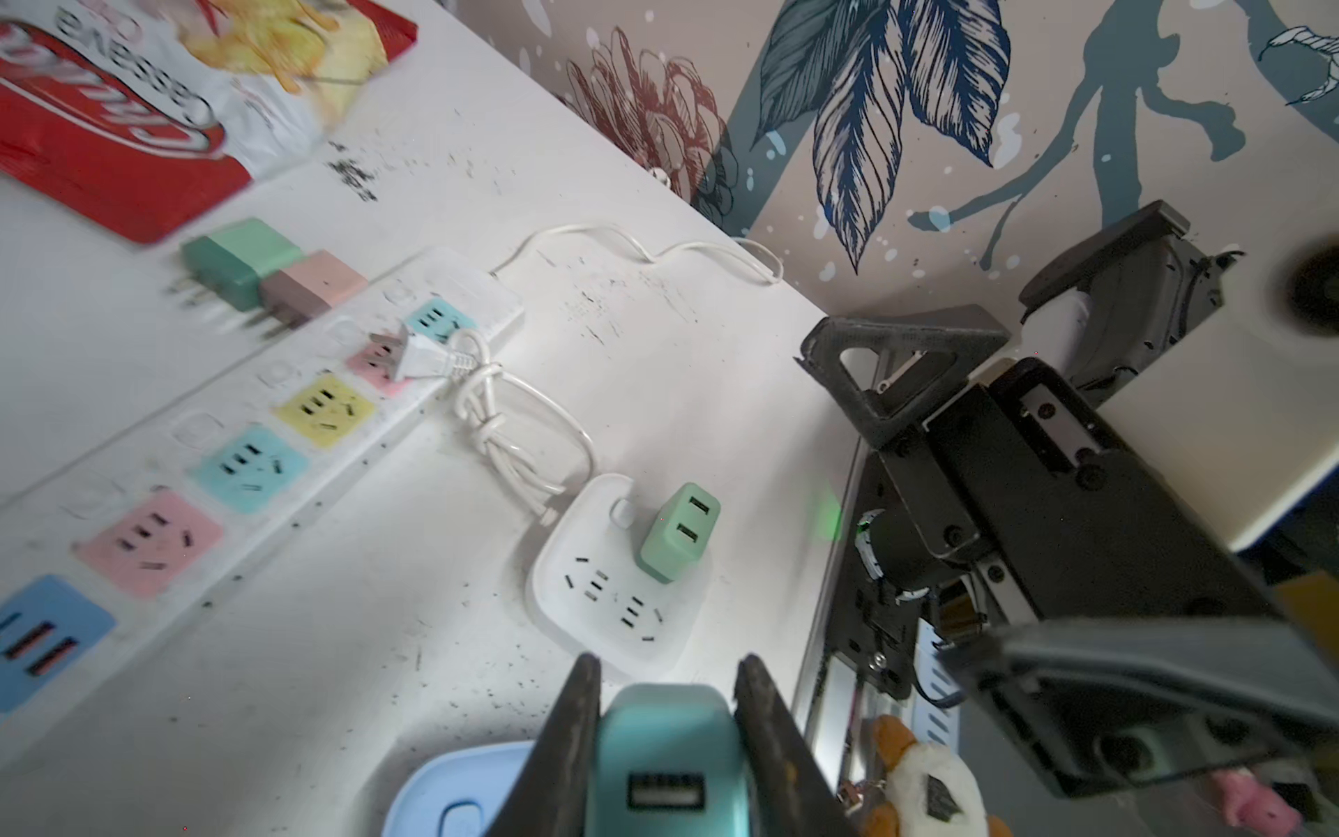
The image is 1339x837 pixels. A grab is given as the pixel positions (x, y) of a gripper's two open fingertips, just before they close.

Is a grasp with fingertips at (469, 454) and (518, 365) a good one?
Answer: No

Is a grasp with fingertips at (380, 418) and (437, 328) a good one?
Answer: Yes

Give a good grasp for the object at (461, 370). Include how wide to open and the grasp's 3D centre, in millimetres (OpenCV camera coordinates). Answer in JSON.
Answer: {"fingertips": [[390, 341], [511, 403]], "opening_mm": 78, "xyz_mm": [-131, -20, 287]}

